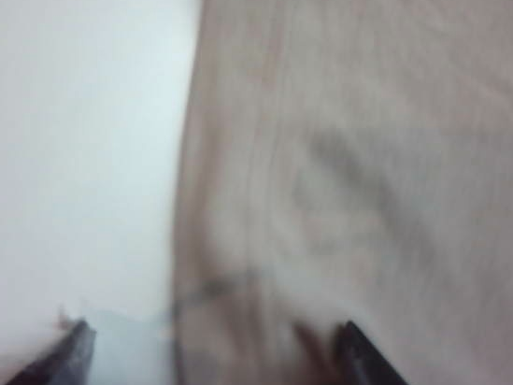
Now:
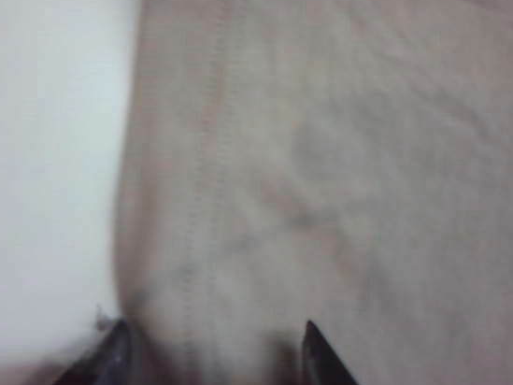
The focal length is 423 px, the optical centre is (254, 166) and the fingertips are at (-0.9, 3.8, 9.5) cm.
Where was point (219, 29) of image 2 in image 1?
out of view
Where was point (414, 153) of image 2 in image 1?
[454, 120]
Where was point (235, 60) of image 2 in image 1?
[293, 18]
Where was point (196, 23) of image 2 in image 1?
out of view
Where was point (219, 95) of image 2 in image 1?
[277, 51]
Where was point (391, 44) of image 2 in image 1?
[432, 15]
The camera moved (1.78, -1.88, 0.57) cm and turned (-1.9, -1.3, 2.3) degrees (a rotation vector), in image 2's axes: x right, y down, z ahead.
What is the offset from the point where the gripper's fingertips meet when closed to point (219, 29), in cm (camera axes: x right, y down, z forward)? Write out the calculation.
Match in image 1: out of view, so can't triangulate
Estimated depth ≈ 12.1 cm
Right of the camera = (x - centre x) * depth / focal length = (219 - 254) * 12.1 / 423 = -1.0 cm
Down from the camera = (y - centre y) * depth / focal length = (29 - 166) * 12.1 / 423 = -3.9 cm
From the fingertips = (right, down, depth) - fingertips = (-1.0, -3.9, 12.1) - (-0.9, 3.8, 9.5) = (-0.1, -7.7, 2.6) cm
Between the fingers? no
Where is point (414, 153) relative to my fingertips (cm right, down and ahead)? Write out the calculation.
Match in image 1: (454, 120)
Lens distortion: small
Without the rotation = (454, 120) rotated by (1.9, 1.3, -2.3) degrees = (464, 97)
Shift in y = 97 - 153 = -56 px
Pixels from centre = 97 - 166 = -69 px
Depth = (focal length * move down - pixels from centre * move ahead) / shift = (423 * (-1.88) - (-69) * 0.57) / (-56) = (-795.24 - (-39.33)) / (-56) = -755.91 / (-56) = 13.5 cm
Right of the camera = (x - centre x) * depth / focal length = (414 - 254) * 13.5 / 423 = 5.1 cm
Down from the camera = (y - centre y) * depth / focal length = (153 - 166) * 13.5 / 423 = -0.4 cm
From the fingertips = (right, down, depth) - fingertips = (5.1, -0.4, 13.5) - (-0.9, 3.8, 9.5) = (6.0, -4.2, 4.0) cm
Between the fingers? no
